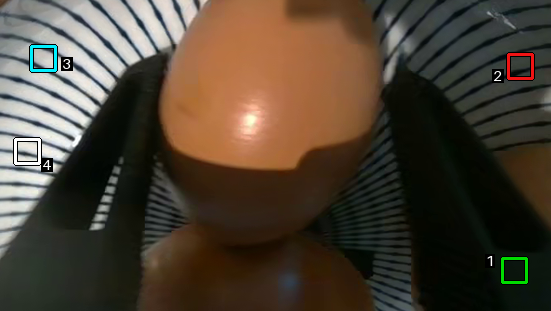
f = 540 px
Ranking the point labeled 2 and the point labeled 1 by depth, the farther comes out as the point labeled 2.
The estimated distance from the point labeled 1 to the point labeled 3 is 11 centimetres.
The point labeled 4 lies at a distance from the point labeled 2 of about 13 centimetres.
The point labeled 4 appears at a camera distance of 13 centimetres.
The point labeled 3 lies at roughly 13 centimetres from the camera.
